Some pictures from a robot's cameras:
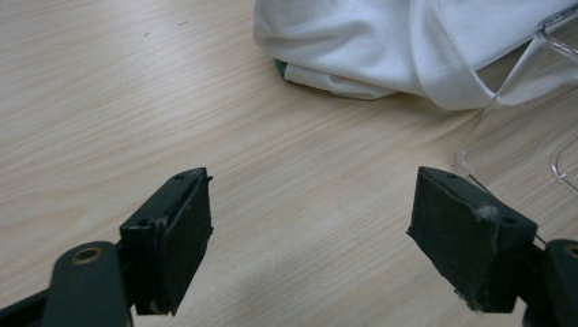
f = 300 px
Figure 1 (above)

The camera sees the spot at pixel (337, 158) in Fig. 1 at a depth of 17.3 cm.
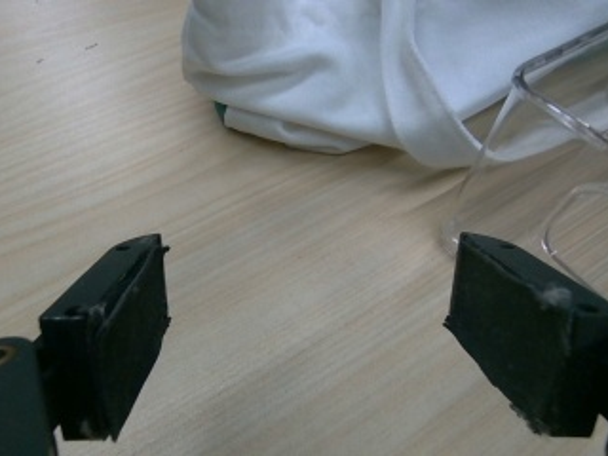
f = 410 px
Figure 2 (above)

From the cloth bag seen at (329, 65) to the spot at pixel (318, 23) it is 2.5 cm.
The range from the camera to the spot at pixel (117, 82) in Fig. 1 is 22.2 cm.
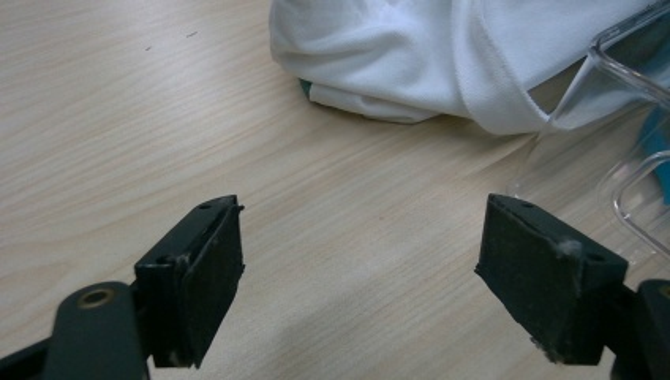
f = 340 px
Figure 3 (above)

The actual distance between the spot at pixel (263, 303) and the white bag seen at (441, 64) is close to 14.0 cm.
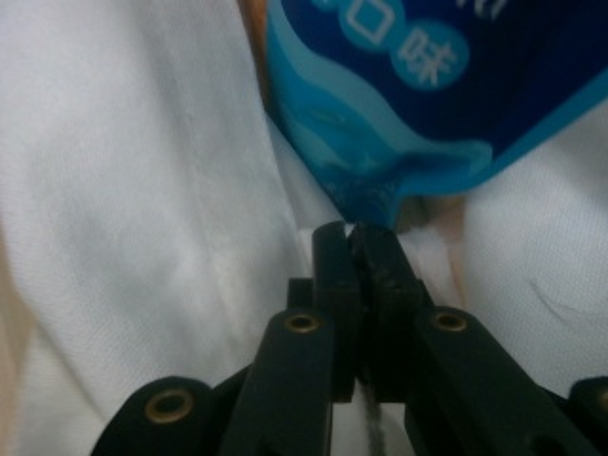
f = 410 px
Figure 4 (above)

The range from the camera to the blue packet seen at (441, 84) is 9.8 cm.
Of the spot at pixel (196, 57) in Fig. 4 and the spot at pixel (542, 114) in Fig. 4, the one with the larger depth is the spot at pixel (196, 57) in Fig. 4.
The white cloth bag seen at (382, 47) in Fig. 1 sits 17.2 cm from the camera.
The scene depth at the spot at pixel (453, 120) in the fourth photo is 10.3 cm.
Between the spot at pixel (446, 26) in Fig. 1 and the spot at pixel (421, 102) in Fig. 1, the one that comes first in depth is the spot at pixel (446, 26) in Fig. 1.
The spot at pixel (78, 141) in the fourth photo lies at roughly 12.0 cm from the camera.
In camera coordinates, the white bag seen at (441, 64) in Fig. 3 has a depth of 17.0 cm.
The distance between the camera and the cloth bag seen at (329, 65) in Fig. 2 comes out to 18.5 cm.
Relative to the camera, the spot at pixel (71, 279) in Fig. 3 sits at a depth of 15.2 cm.
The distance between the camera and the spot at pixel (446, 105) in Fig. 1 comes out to 16.7 cm.
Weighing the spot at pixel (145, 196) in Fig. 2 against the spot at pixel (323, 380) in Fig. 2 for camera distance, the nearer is the spot at pixel (323, 380) in Fig. 2.
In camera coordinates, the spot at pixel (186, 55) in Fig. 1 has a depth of 23.8 cm.
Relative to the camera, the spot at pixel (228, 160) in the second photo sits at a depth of 20.8 cm.
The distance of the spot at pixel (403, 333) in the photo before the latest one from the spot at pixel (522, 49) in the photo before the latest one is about 14.3 cm.
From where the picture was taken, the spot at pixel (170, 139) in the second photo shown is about 21.5 cm away.
